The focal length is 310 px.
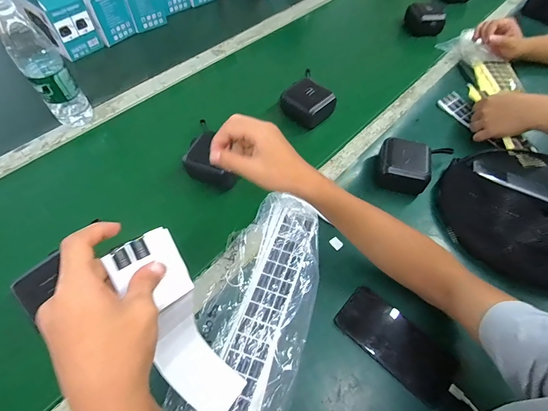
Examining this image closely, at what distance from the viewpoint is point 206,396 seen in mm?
371

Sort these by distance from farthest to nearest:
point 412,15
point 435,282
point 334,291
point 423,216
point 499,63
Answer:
1. point 412,15
2. point 499,63
3. point 423,216
4. point 334,291
5. point 435,282

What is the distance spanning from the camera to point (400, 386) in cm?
39.7

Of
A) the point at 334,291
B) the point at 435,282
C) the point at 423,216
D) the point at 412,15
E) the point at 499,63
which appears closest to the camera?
the point at 435,282

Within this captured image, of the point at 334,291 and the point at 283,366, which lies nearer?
the point at 283,366

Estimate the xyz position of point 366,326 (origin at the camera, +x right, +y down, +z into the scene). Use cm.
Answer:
(13.2, 17.1, 43.2)

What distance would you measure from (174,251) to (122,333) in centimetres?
9.4

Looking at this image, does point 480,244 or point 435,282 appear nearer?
point 435,282

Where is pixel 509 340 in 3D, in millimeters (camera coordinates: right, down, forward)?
(229, 131, 287)

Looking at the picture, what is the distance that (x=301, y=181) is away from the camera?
375mm

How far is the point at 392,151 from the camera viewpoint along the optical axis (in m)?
0.543

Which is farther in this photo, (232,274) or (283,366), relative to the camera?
(232,274)

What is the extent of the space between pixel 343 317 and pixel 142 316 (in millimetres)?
288

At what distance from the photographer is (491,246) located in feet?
1.547

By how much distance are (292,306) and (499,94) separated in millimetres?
546

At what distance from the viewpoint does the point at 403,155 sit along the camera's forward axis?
21.12 inches

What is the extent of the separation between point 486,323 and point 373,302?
0.152 m

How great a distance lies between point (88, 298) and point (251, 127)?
24.2 cm

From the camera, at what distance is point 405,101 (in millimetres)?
707

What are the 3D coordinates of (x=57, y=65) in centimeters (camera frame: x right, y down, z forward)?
(-36.8, -23.9, 56.1)

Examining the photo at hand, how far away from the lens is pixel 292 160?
0.376 m

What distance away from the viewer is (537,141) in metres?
0.579

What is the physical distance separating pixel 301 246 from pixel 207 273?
14.8cm
